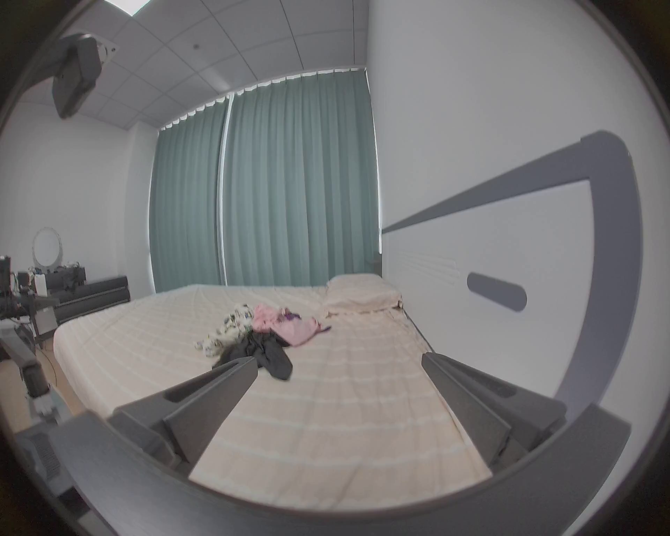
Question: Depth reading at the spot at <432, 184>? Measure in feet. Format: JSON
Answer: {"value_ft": 1.7}

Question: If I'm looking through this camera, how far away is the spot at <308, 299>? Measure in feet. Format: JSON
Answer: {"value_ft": 3.7}

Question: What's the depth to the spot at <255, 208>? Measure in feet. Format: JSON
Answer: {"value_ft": 6.1}

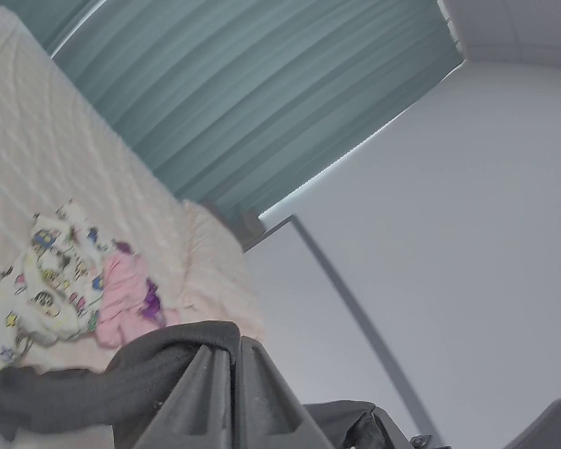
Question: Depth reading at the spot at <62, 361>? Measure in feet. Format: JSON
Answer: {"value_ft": 0.8}

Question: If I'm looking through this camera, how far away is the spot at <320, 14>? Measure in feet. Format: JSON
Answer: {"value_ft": 4.1}

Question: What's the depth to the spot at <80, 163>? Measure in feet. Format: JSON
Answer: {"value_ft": 1.9}

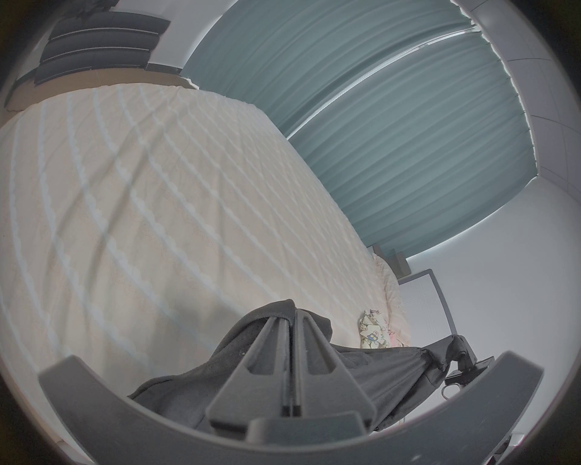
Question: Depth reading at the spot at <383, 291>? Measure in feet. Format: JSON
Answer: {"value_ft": 3.3}

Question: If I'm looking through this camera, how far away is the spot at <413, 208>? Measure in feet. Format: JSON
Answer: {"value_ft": 4.2}

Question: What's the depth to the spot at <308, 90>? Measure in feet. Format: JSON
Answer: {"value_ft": 3.3}

